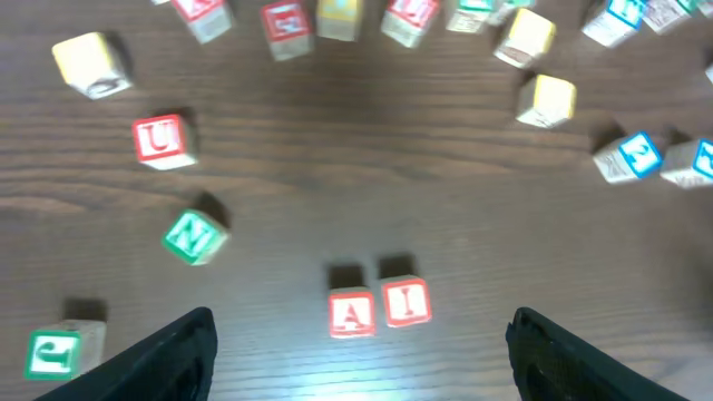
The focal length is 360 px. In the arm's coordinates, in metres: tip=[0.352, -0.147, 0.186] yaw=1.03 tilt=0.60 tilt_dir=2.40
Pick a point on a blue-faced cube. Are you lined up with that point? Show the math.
Blue-faced cube: pixel (627, 160)
Going straight down, the gripper lands at: (325, 275)
Error right in the image ≈ 0.239 m
Error up in the image ≈ 0.093 m
Image right, in the arm's axes = (cos(yaw), sin(yaw)) = (cos(1.03), sin(1.03)) = (0.515, 0.857)
Image up, in the arm's axes = (-sin(yaw), cos(yaw)) = (-0.857, 0.515)
Move = error right × image right + error up × image up = 0.239 × (0.515, 0.857) + 0.093 × (-0.857, 0.515) = (0.043, 0.253) m
Goal = tip + move = (0.352, -0.147) + (0.043, 0.253) = (0.395, 0.106) m
Distance to move = √(0.043² + 0.253²) = 0.257 m
Lined up (within 0.02 m)? 0.257 ≥ 0.02, so no
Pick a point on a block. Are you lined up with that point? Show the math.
Block: pixel (87, 59)
Going straight down, the gripper lands at: (325, 275)
Error right in the image ≈ -0.171 m
Error up in the image ≈ 0.151 m
Image right, in the arm's axes = (cos(yaw), sin(yaw)) = (cos(1.03), sin(1.03)) = (0.515, 0.857)
Image up, in the arm's axes = (-sin(yaw), cos(yaw)) = (-0.857, 0.515)
Move = error right × image right + error up × image up = -0.171 × (0.515, 0.857) + 0.151 × (-0.857, 0.515) = (-0.217, -0.069) m
Goal = tip + move = (0.352, -0.147) + (-0.217, -0.069) = (0.135, -0.216) m
Distance to move = √((-0.217)² + (-0.069)²) = 0.228 m
Lined up (within 0.02 m)? 0.228 ≥ 0.02, so no
